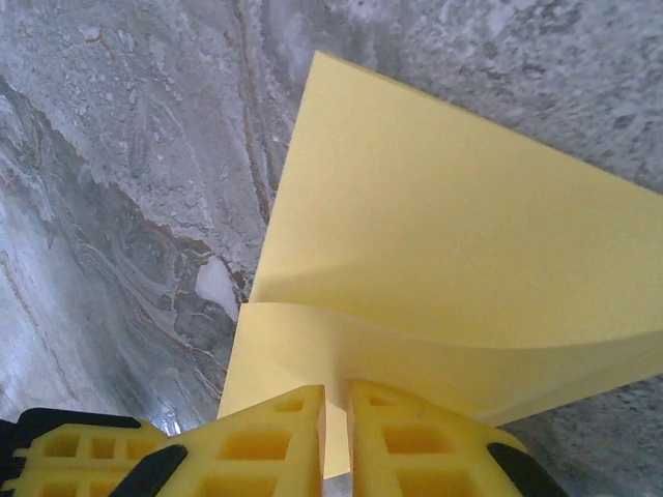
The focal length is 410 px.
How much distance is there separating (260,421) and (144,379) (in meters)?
0.126

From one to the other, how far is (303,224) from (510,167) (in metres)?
0.049

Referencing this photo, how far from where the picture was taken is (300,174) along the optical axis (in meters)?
0.097

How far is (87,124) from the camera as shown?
0.526 feet

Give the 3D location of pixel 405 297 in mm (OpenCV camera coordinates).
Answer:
(14, 9, 79)

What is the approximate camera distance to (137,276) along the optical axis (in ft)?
0.525

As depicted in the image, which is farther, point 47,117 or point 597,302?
point 47,117

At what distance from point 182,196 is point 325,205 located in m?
0.064

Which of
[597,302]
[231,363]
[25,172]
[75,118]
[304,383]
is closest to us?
[597,302]

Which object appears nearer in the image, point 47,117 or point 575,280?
point 575,280

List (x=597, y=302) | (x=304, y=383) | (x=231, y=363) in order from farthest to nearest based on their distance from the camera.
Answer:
(x=231, y=363) > (x=304, y=383) > (x=597, y=302)

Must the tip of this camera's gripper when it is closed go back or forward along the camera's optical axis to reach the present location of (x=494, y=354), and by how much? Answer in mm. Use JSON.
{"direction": "back", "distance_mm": 23}

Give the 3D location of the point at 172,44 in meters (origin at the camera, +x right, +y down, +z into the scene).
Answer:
(-0.048, -0.062, 0.121)

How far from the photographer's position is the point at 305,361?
9.8cm

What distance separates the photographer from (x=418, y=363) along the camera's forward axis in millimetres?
80

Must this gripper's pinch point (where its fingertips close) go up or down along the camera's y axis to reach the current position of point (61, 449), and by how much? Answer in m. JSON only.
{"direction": "down", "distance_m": 0.034}

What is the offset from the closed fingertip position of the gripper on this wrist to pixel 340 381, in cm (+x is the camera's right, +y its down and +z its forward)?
(0.1, -0.4, 0.1)

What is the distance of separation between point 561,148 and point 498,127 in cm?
1.1

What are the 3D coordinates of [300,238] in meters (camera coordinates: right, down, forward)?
(-0.008, -0.002, 0.098)

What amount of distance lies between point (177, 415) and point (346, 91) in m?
0.143

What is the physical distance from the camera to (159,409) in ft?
0.561

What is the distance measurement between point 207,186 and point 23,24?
13.6 cm

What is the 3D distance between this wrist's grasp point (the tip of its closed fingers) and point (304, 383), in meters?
0.011

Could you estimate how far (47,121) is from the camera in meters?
0.181

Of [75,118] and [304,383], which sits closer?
[304,383]

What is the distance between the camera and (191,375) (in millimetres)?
151

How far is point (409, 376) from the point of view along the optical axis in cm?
8.1
